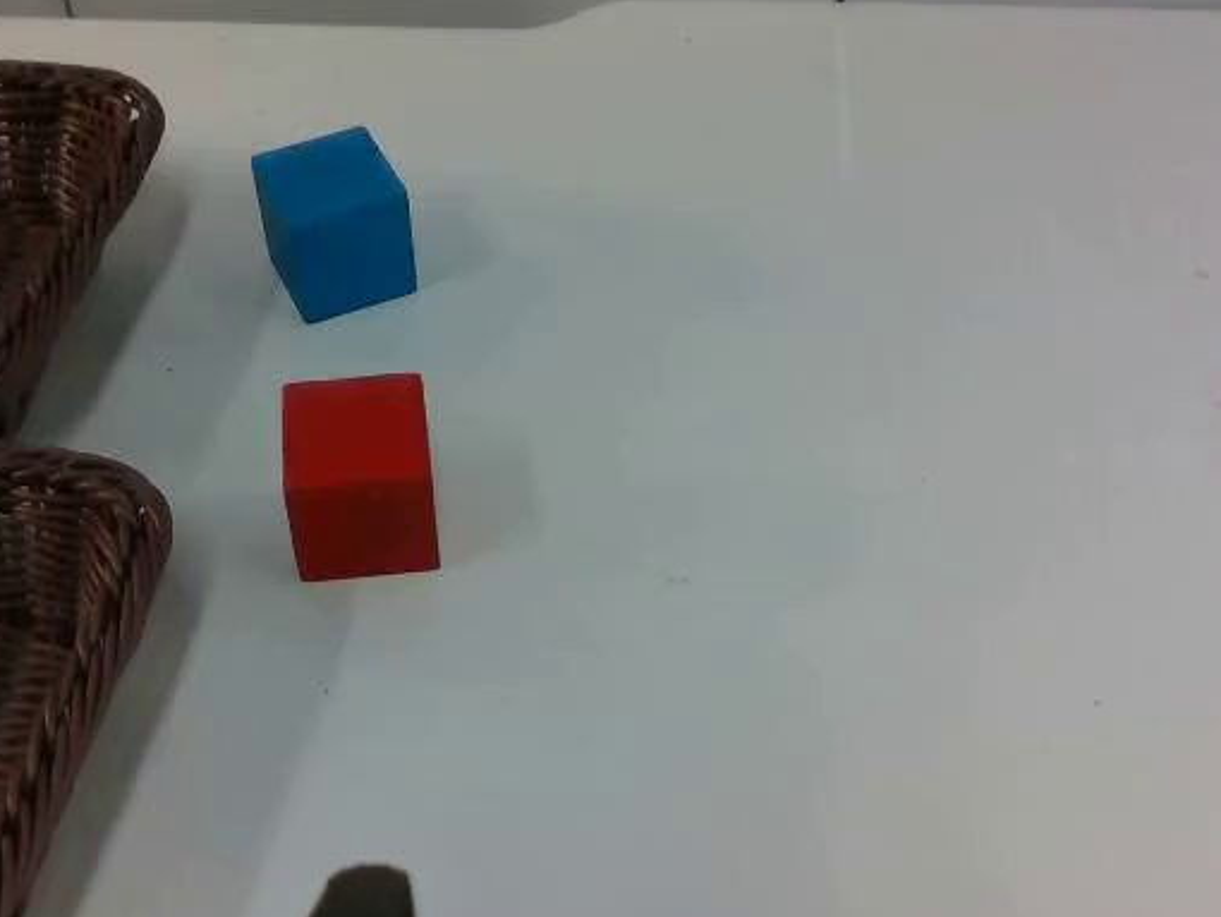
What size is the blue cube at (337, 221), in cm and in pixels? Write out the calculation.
Physical span ~ 6.7 cm
Endpoints: (314, 139), (361, 307)
Apparent span = sqrt((361 - 314)**2 + (307 - 139)**2) = 174 px
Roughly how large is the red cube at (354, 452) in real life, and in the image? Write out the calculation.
Physical span ~ 6.6 cm
Endpoints: (348, 380), (366, 575)
Apparent span = sqrt((366 - 348)**2 + (575 - 380)**2) = 196 px
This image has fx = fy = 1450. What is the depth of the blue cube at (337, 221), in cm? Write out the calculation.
Distance = focal length * physical span / apparent span = 1450 * 6.7 / 174 = 55.8 cm
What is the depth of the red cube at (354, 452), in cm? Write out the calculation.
Distance = focal length * physical span / apparent span = 1450 * 6.6 / 196 = 48.8 cm
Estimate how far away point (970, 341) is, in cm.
56.1
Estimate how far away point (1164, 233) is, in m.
0.597
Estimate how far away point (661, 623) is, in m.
0.479
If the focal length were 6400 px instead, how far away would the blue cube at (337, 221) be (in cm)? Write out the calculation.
Distance = focal length * physical span / apparent span = 6400 * 6.7 / 174 = 246.4 cm
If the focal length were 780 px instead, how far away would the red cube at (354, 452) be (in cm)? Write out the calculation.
Distance = focal length * physical span / apparent span = 780 * 6.6 / 196 = 26.3 cm
